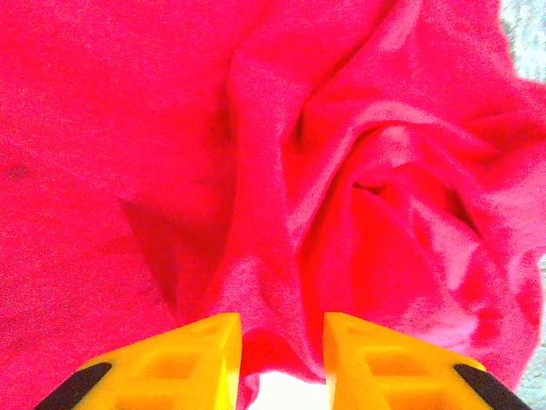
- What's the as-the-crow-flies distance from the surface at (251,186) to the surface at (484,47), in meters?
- 0.16 m
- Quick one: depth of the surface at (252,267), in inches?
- 5 in
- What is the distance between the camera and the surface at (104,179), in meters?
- 0.12 m
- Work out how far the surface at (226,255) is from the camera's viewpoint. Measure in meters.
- 0.13 m
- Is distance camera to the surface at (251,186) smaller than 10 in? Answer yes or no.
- yes
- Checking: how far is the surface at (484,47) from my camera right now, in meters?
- 0.18 m
